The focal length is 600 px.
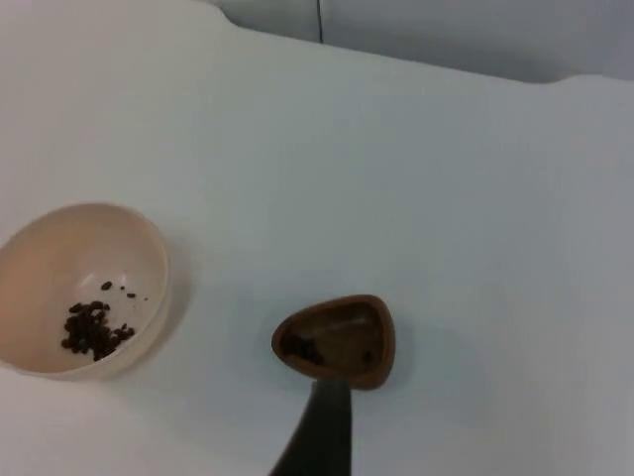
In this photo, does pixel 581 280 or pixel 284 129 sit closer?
pixel 581 280

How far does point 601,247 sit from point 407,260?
0.160 metres

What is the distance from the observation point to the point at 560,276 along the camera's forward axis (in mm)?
496

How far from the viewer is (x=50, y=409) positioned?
1.551 feet

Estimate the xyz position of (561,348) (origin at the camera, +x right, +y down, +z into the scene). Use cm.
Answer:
(18.7, 7.1, 46.4)

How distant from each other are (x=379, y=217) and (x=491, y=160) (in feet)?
0.401

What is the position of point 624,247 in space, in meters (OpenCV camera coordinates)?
(0.256, -0.007, 0.506)

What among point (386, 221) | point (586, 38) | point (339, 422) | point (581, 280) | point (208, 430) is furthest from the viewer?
point (586, 38)

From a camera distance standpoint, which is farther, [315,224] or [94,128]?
[94,128]

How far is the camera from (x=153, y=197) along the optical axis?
22.66 inches

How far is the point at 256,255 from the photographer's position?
53.2 centimetres

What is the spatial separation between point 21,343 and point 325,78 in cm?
38.8

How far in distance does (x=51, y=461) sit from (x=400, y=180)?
370 mm

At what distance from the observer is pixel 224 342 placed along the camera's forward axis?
49.0 cm

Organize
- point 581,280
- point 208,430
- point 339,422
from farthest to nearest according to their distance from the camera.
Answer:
1. point 581,280
2. point 208,430
3. point 339,422

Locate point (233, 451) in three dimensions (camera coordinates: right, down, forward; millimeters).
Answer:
(-60, 143, 443)

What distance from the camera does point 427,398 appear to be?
45.2cm

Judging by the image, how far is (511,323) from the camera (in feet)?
1.568

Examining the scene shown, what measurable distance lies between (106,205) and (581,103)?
0.452 meters

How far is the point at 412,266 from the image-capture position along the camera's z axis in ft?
1.682

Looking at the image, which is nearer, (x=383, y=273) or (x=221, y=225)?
(x=383, y=273)

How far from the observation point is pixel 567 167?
55.5 centimetres

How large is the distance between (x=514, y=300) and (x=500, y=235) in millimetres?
63
